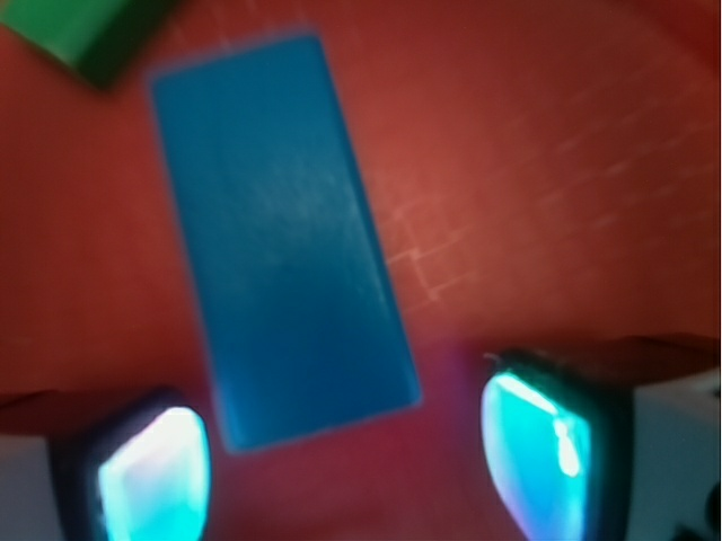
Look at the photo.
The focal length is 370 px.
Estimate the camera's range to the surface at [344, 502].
About 0.071 m
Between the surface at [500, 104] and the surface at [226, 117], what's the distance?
About 0.054 m
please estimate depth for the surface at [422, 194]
About 0.073 m
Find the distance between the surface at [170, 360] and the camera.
About 0.071 m
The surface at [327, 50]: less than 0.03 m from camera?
Nope
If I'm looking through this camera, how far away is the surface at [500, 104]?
About 0.074 m
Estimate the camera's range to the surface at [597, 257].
About 0.073 m
